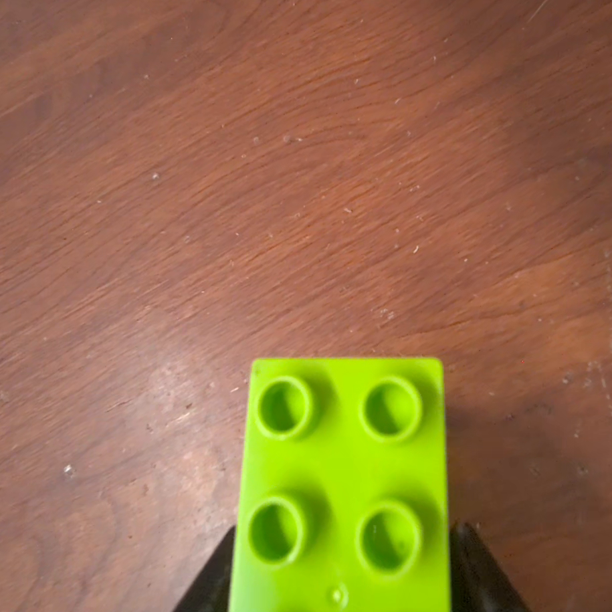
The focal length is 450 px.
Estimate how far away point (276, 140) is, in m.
0.167
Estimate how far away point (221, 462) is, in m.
0.135
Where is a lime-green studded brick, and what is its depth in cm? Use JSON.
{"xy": [341, 563], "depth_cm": 6.8}
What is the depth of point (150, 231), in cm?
16.6
